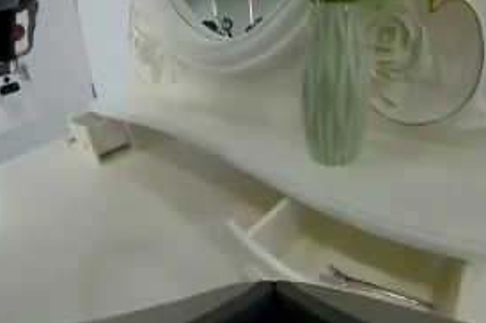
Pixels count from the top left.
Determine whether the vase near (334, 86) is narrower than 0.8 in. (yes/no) no
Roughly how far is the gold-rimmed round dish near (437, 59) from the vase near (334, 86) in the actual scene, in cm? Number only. 10.7
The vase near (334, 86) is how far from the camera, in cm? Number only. 19.1
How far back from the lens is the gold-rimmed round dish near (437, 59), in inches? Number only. 8.3
